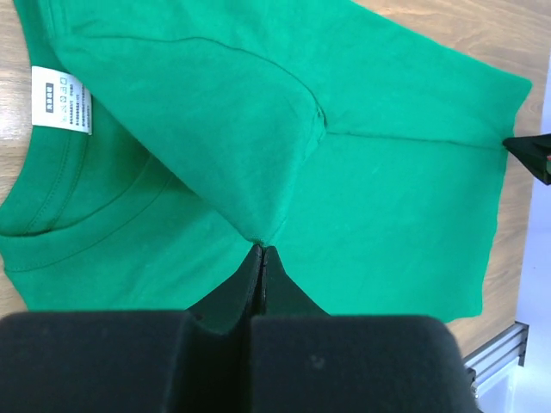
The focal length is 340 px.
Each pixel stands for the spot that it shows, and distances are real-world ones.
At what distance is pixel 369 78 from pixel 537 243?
20.96 inches

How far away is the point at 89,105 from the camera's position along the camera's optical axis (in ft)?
0.66

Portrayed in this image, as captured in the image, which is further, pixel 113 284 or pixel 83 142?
pixel 113 284

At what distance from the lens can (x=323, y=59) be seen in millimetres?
290

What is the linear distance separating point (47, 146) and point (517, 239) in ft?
2.32

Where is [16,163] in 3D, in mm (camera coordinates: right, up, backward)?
(-145, 26, -185)

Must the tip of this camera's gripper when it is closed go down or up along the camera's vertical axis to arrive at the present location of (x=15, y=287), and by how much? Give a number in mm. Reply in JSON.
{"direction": "down", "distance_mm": 26}

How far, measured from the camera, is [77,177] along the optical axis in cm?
20.0

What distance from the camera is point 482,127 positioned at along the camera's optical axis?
0.46 metres

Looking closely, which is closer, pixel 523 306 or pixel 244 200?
pixel 244 200

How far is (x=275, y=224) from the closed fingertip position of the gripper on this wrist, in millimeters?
55

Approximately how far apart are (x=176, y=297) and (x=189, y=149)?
116 millimetres

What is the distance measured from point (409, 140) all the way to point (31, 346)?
15.71 inches

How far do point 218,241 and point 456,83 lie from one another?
1.164 feet

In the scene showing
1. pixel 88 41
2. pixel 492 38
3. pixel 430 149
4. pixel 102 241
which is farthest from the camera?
pixel 492 38

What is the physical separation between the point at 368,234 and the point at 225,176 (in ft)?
0.71

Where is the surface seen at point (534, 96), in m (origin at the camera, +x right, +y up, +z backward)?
(0.423, 0.188, -0.550)

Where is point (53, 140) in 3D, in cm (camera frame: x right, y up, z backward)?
(-12.8, 4.0, -19.1)

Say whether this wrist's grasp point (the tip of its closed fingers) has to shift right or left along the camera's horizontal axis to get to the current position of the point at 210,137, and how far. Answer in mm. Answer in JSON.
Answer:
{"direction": "left", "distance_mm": 34}

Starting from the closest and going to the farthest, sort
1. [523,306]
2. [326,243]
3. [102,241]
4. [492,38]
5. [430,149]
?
[102,241] < [326,243] < [430,149] < [492,38] < [523,306]

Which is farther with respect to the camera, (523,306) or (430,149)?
(523,306)

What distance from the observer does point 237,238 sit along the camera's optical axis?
27.1 cm

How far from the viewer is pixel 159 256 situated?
237 millimetres

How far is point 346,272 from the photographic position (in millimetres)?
353

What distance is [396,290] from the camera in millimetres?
408

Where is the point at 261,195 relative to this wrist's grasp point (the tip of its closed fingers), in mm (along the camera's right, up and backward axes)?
(-3, 28, -50)

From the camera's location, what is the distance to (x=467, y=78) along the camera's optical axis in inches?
16.60
